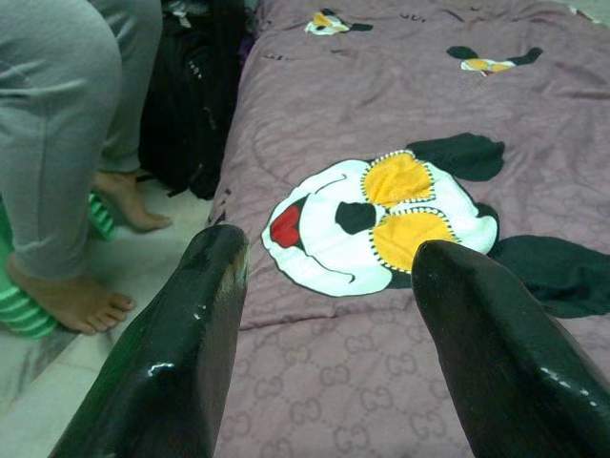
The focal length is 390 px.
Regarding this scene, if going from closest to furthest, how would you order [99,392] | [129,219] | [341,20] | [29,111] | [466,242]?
[99,392], [466,242], [29,111], [341,20], [129,219]

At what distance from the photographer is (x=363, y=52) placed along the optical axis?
66.2 cm

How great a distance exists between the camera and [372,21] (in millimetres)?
792

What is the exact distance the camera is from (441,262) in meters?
0.09

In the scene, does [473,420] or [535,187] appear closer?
[473,420]

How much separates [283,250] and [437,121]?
0.897 ft

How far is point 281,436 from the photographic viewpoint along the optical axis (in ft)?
0.62

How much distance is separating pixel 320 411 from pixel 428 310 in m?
0.12

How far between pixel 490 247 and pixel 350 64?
17.35 inches

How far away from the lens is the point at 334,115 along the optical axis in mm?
488

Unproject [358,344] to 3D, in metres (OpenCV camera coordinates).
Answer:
(0.029, 0.067, 0.221)

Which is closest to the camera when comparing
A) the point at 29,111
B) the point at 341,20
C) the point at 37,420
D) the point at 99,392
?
the point at 99,392

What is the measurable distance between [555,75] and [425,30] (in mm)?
278

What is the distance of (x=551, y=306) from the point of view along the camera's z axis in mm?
235

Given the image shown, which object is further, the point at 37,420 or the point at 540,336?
the point at 37,420

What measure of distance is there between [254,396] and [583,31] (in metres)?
0.86

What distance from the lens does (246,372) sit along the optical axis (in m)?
0.22

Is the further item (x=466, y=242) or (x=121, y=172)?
(x=121, y=172)

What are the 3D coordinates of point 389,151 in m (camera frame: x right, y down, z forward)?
(0.087, -0.081, 0.412)

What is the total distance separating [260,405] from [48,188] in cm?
48.9

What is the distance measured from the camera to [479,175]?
0.37 m

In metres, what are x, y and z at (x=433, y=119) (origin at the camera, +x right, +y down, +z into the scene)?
(0.152, -0.130, 0.467)

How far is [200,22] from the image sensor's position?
1001 millimetres
